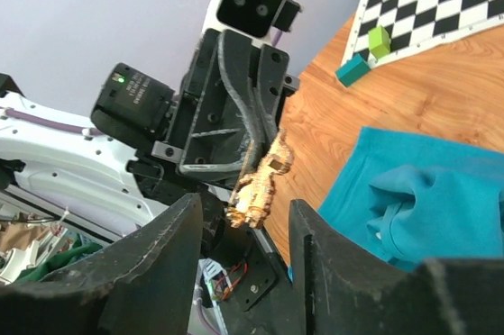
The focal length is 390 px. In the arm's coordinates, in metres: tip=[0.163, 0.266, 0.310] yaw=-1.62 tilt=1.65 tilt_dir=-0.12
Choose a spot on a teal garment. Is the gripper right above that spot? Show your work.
Teal garment: pixel (431, 197)
Where the gripper would land: (258, 212)
Gap right in the picture ≈ 0.029 m
Gap up in the picture ≈ 0.090 m
Picture right, in the arm's axes = (cos(yaw), sin(yaw)) = (cos(-1.62), sin(-1.62)) = (-0.049, -0.999)
Picture up, in the arm's axes = (-sin(yaw), cos(yaw)) = (0.999, -0.049)
Move = gap right · picture right + gap up · picture up = 0.029 · (-0.049, -0.999) + 0.090 · (0.999, -0.049) = (0.088, -0.033) m
New position = tip + move = (0.163, 0.266) + (0.088, -0.033) = (0.251, 0.233) m
Length of the move = √(0.088² + (-0.033)²) = 0.094 m
Lined up (within 0.02 m)? 0.094 ≥ 0.02, so no
